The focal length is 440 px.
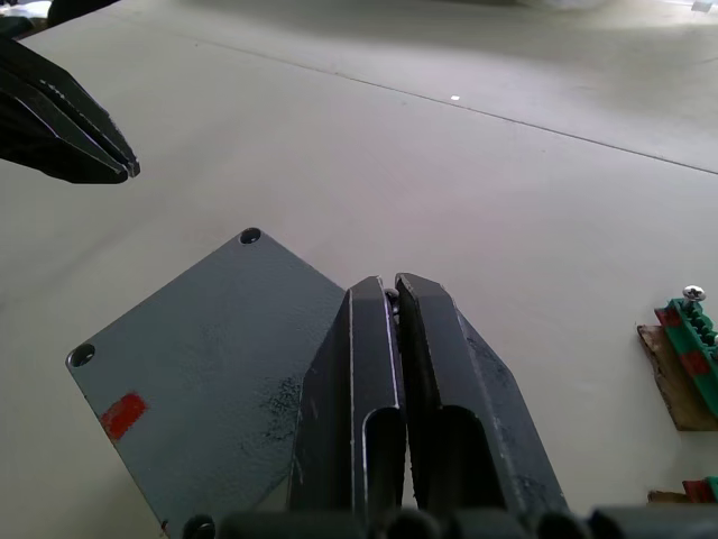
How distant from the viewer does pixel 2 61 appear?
0.135 meters

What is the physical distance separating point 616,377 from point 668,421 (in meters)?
0.019

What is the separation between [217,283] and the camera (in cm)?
13.3

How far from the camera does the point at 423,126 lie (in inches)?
10.70

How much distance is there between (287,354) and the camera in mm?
113

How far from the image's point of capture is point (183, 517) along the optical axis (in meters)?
0.093

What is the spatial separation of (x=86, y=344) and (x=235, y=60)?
0.332 metres

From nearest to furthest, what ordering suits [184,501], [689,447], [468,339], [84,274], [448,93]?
[468,339] < [184,501] < [689,447] < [84,274] < [448,93]

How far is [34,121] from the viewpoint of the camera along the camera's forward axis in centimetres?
12.5

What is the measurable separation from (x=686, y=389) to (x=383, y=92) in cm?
25.0

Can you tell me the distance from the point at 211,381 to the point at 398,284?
5.5cm

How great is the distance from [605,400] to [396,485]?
0.112 metres

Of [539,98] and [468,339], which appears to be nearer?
[468,339]

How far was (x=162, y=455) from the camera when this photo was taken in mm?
101

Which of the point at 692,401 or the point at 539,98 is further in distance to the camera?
the point at 539,98

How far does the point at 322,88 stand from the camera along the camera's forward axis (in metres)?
0.326

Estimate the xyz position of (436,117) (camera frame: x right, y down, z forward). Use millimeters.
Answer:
(50, -94, 276)

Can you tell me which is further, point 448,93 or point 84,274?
point 448,93

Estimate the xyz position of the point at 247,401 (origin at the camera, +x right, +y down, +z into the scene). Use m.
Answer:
(-0.027, 0.033, 0.107)

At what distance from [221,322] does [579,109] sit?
9.56 inches

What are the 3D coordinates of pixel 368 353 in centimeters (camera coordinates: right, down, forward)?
(0.2, 1.4, 6.9)

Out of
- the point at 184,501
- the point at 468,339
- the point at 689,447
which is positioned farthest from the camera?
the point at 689,447

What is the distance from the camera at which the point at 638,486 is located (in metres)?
0.125
